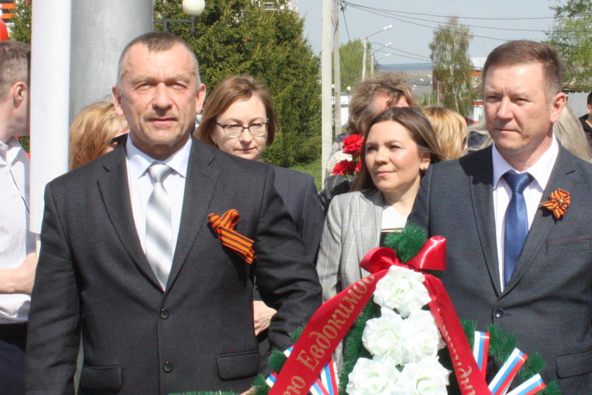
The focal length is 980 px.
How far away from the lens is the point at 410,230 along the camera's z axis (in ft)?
8.47

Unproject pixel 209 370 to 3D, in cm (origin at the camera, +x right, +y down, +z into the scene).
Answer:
(-23, 47, 276)

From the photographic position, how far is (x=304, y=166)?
33.5 meters

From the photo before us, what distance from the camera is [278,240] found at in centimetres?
290

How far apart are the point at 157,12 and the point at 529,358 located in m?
19.2

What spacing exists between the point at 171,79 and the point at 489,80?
0.90 meters

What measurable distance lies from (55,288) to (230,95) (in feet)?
6.45

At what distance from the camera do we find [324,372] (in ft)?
8.41

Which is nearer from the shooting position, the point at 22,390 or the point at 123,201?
the point at 123,201

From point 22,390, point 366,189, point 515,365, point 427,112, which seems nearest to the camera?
point 515,365

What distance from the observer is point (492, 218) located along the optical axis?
2.85m

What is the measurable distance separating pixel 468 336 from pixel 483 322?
269 mm

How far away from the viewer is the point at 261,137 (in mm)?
4630

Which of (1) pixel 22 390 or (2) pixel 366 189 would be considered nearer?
(1) pixel 22 390

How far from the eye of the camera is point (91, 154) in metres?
3.99

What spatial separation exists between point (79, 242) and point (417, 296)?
3.13 feet

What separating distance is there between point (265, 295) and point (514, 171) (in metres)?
0.82

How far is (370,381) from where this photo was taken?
2.47m

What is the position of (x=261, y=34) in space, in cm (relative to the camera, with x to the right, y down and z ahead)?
(-78, -375, 2289)

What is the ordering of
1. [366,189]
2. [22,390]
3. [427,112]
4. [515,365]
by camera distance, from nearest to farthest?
[515,365]
[22,390]
[366,189]
[427,112]

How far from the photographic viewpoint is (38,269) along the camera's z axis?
9.24 ft

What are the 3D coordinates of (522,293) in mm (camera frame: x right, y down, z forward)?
(637, 273, 2730)
